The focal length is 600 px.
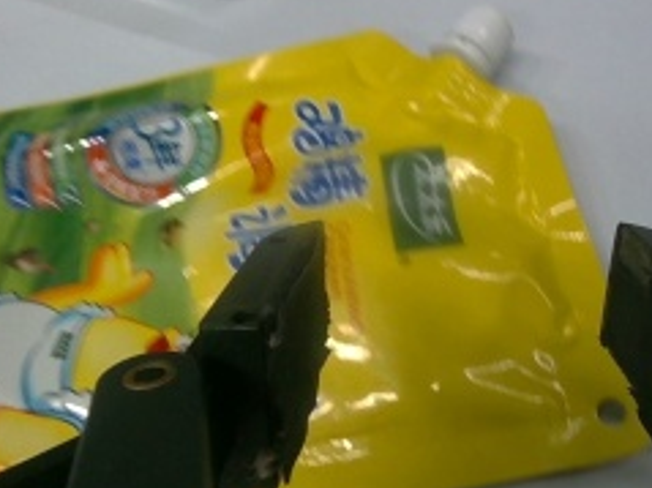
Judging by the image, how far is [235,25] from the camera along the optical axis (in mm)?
252

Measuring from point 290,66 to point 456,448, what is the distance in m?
0.135

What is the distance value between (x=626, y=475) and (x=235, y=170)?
0.137 meters

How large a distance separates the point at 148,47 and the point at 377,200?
14.3cm

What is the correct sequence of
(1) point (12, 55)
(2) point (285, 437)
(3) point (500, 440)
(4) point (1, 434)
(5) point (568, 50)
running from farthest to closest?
1. (1) point (12, 55)
2. (5) point (568, 50)
3. (4) point (1, 434)
4. (3) point (500, 440)
5. (2) point (285, 437)

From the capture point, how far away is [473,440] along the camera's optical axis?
0.460 feet

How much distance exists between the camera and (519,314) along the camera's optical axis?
0.487ft

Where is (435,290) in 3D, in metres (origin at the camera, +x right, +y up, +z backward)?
(0.029, -0.012, -0.155)

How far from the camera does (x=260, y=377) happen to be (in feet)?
0.240

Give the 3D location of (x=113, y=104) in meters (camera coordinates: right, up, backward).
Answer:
(-0.071, 0.047, -0.213)

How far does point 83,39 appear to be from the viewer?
0.895 ft

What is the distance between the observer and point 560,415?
137 millimetres

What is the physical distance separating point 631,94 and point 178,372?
0.178 meters

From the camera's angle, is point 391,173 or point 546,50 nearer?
point 391,173

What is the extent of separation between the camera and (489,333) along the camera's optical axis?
0.148 metres

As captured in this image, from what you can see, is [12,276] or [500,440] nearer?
[500,440]

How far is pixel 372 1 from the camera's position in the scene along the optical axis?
239mm

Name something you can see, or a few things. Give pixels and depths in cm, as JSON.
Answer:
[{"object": "yellow spouted pouch", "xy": [432, 227], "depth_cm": 16.3}]
